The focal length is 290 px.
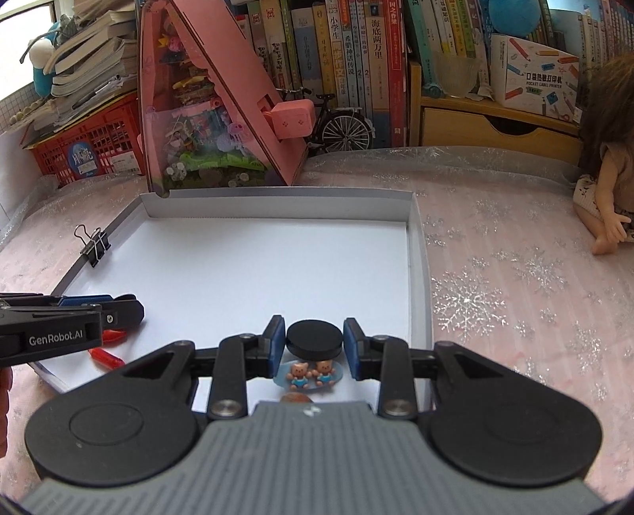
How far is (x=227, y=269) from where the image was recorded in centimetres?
23.7

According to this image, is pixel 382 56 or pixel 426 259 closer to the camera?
pixel 426 259

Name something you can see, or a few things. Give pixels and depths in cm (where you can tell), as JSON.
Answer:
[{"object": "tray", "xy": [277, 269], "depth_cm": 23.1}, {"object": "doll", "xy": [606, 178]}, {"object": "flat black disc", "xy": [314, 337], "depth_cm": 15.7}, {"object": "wooden drawer", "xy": [495, 127], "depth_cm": 28.5}]

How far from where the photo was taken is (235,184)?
30.2 cm

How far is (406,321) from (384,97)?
287mm

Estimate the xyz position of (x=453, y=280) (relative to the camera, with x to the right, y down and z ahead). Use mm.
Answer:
(107, 21, 206)

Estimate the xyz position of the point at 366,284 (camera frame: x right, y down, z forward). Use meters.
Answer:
(0.039, 0.023, 0.211)

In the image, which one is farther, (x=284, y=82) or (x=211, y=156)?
(x=284, y=82)

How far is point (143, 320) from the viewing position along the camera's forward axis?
205 mm

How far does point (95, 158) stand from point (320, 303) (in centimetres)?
49.1

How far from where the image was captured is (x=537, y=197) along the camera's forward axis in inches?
10.61

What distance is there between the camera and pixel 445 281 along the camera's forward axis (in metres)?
0.21

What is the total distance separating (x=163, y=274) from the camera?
241 mm

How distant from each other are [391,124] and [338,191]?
0.521 ft

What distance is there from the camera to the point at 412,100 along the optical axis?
0.30m

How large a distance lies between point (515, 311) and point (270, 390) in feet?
0.58

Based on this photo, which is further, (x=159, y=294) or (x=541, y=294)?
(x=159, y=294)

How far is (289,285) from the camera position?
8.59 inches
